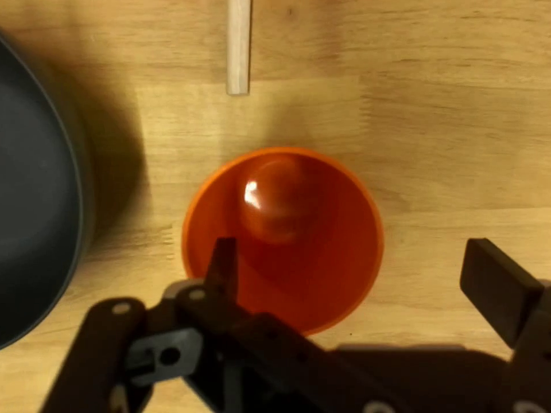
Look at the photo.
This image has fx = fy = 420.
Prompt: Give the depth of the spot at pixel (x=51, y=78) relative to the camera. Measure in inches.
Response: 7.2 in

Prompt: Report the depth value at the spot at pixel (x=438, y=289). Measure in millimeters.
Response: 252 mm

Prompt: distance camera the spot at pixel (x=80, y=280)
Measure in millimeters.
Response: 258 mm

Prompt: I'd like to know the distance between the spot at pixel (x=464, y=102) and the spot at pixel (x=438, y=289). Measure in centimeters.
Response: 10.8 cm

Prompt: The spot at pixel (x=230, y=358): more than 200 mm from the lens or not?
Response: No

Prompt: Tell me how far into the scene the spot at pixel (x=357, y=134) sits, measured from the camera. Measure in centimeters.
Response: 23.0 cm

